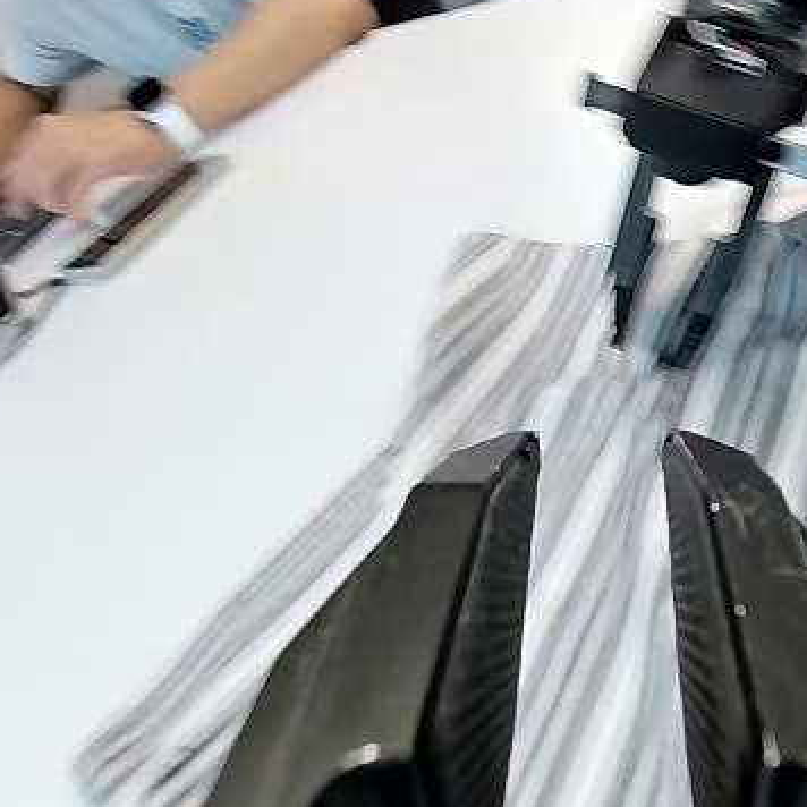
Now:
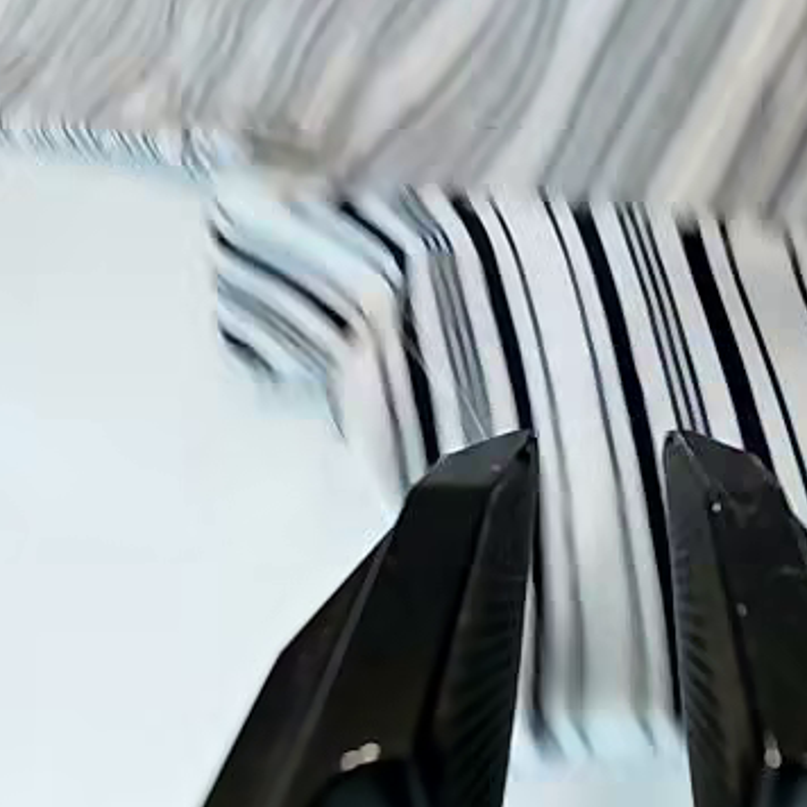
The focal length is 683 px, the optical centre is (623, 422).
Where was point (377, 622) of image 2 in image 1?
on the gripper
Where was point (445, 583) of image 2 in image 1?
on the gripper
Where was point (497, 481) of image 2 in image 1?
on the gripper
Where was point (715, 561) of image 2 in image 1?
on the gripper
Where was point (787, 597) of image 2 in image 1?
on the gripper
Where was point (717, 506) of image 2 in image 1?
on the gripper
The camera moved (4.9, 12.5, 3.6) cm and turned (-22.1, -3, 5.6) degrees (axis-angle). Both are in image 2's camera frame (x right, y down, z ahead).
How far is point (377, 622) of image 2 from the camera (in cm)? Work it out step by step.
Same point in image 1: it moves with the camera, so can't triangulate
Depth ≈ 6.0 cm
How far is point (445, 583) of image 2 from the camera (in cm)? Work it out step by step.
Same point in image 1: it moves with the camera, so can't triangulate
Depth ≈ 6.3 cm
